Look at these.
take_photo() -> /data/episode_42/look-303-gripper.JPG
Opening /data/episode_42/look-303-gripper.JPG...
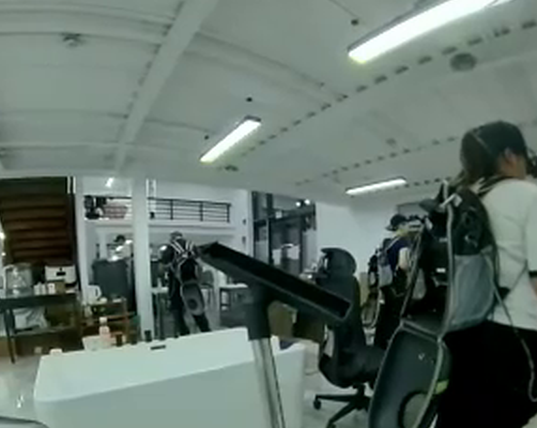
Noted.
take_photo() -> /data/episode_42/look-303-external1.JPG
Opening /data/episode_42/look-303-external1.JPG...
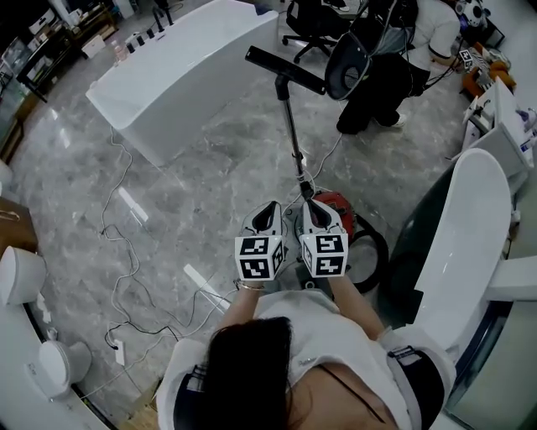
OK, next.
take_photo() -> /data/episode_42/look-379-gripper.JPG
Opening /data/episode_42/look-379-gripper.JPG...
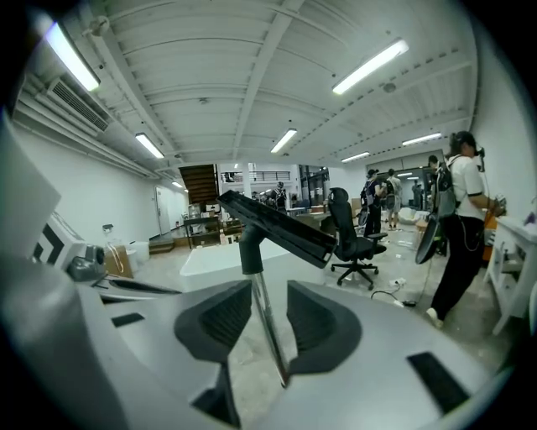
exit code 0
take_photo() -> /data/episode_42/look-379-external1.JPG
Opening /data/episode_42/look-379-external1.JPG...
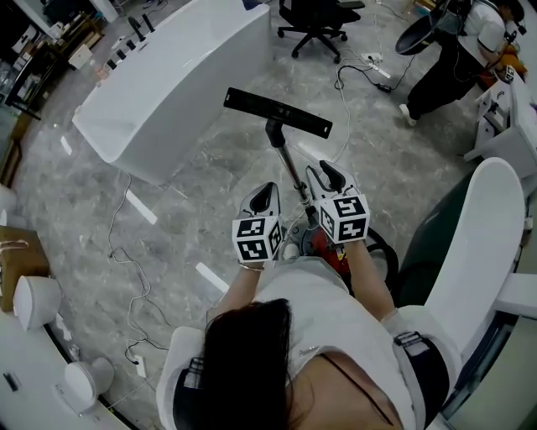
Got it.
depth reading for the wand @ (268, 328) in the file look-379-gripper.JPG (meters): 0.2
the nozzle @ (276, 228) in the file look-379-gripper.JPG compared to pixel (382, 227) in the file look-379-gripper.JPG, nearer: nozzle @ (276, 228) in the file look-379-gripper.JPG
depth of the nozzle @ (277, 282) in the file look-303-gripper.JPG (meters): 0.4
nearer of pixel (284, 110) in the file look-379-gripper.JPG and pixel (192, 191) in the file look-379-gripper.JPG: pixel (284, 110) in the file look-379-gripper.JPG
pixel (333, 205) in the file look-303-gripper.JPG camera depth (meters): 5.5
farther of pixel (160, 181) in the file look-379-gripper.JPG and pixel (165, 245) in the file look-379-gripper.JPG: pixel (160, 181) in the file look-379-gripper.JPG
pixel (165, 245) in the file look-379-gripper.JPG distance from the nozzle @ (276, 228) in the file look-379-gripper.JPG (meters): 4.4
